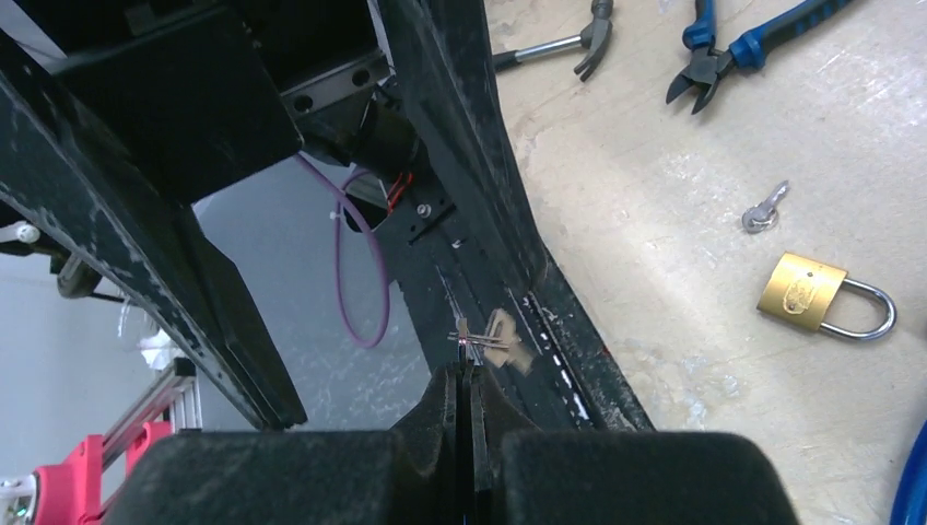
<question>After spinning the image a half circle, would the brass padlock lie right or left of centre?</question>
<answer>left</answer>
<question>To push the brass padlock off the farther of the photo's left and right edges, which side of it do I poke, right or left?</question>
<answer>right</answer>
